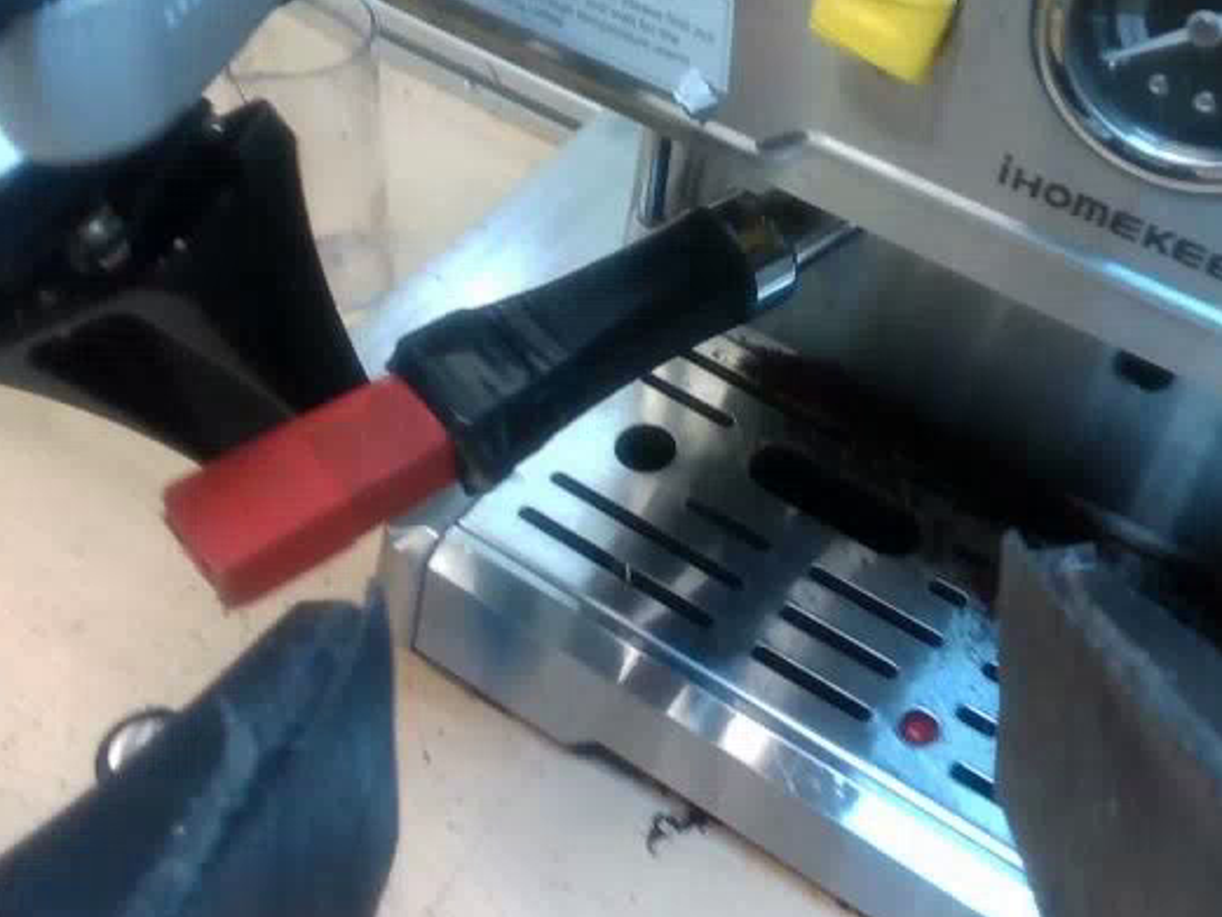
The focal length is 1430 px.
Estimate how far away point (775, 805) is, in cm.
37.6
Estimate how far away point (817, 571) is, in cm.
41.0
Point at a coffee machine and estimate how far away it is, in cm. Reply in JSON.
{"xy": [1061, 48], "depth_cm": 20.9}
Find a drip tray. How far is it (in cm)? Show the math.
Position in the image: (686, 589)
Edge pixels: (693, 800), (897, 476)
Size in pixels = sqrt((897 - 693)^2 + (800 - 476)^2) = 383 px
Actual size ≈ 11.2 cm
Distance = focal length * actual size / size in pixels = 1430 * 11.2 / 383 = 41.8 cm
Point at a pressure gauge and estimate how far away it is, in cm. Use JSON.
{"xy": [1206, 36], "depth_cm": 19.7}
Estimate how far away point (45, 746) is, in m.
0.417
